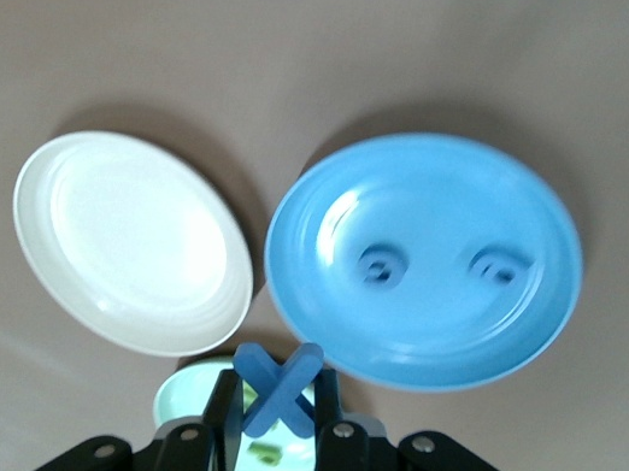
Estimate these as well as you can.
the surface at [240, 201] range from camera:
333 mm
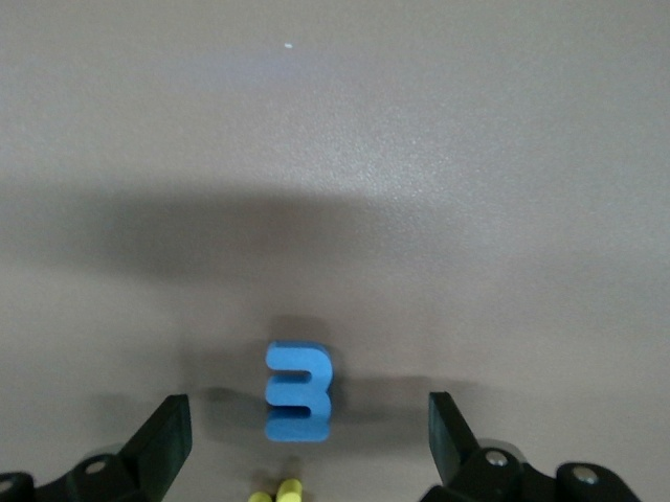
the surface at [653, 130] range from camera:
146 mm
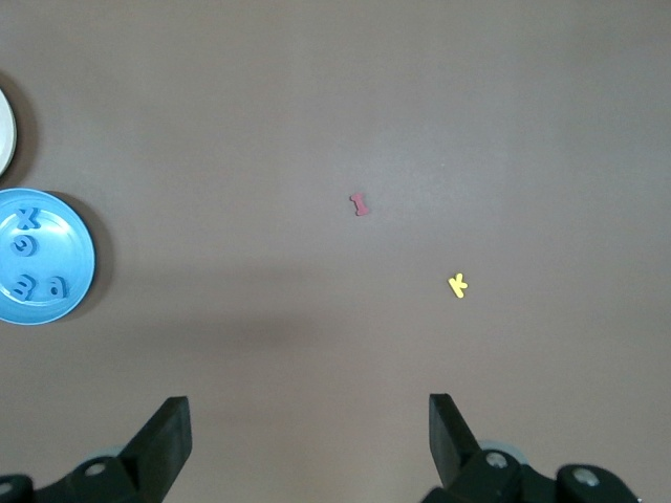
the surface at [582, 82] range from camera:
579 mm
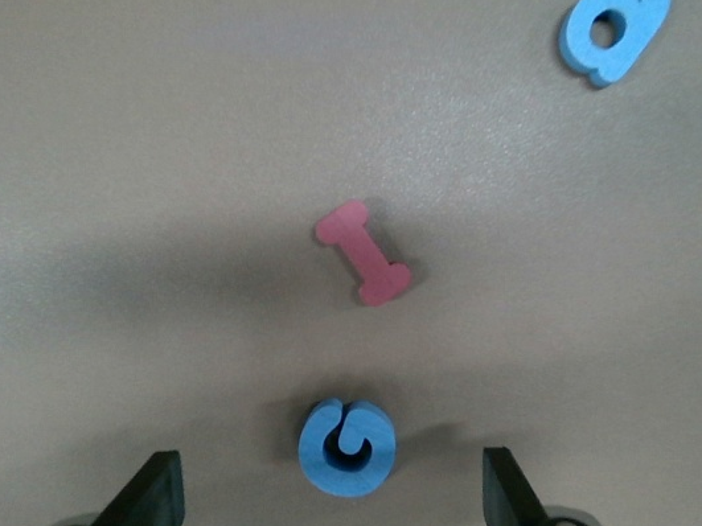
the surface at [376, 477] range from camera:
165 mm
